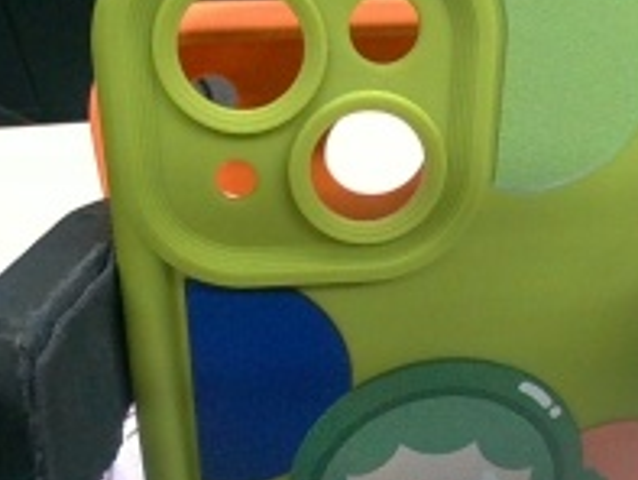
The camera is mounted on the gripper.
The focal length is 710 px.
Q: Estimate depth: the point at 134,231. [m]
A: 0.077 m.
Q: please estimate depth for the lime-green phone case located at 445,270
[m]
A: 0.079 m.
Q: Please give distance of the lime-green phone case located at 445,270 from the point at 134,231. [m]
A: 0.034 m.
Q: Estimate depth: the point at 153,277. [m]
A: 0.079 m.
Q: distance from camera to the point at 435,199? [m]
A: 0.075 m.
Q: how far the point at 561,21 from the point at 435,199
[m]
A: 0.023 m.
Q: From this vantage point, how far off is the point at 11,348? [m]
A: 0.065 m.
Q: Find the depth of the point at 561,21. [m]
A: 0.070 m.
